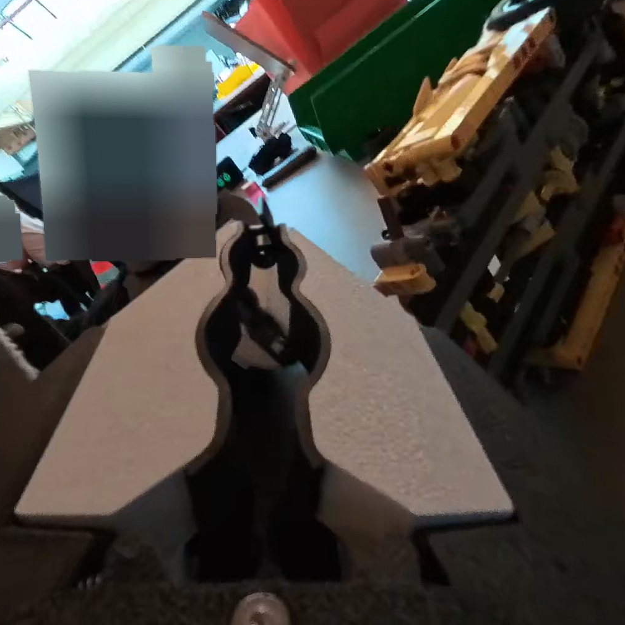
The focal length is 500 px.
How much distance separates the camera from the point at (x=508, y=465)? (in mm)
74 mm
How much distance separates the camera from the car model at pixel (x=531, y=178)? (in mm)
210 mm
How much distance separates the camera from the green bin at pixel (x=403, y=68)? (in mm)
600 mm
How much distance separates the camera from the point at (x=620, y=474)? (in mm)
187 mm
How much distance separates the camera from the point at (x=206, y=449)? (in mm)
72 mm
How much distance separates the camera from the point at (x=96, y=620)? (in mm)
50 mm
